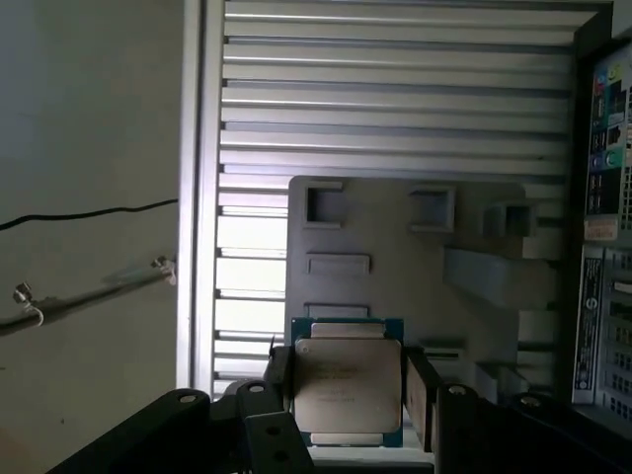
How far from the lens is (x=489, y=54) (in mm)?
356

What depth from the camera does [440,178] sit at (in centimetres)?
36.2

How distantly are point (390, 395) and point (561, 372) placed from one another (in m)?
0.29

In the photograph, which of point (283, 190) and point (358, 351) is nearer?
point (358, 351)

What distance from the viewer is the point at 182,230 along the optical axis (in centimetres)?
36.7

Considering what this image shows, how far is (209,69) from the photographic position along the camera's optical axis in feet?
1.19

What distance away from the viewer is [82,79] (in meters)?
1.20

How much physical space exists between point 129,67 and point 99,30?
14.9 cm

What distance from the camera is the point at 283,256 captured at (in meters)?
0.37

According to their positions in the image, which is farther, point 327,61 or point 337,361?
point 327,61

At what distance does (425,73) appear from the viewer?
0.36 metres

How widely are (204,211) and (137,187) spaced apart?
38.15 inches

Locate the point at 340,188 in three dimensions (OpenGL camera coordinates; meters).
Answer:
(0.019, 0.044, -0.324)

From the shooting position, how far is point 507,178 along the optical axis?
0.36 metres

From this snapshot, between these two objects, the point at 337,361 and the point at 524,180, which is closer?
the point at 337,361

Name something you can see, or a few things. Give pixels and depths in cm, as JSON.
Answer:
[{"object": "cpu", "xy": [347, 381], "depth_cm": 15.5}]

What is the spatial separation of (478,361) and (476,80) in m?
0.26

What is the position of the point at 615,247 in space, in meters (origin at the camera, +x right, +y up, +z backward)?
(0.238, -0.004, -0.307)
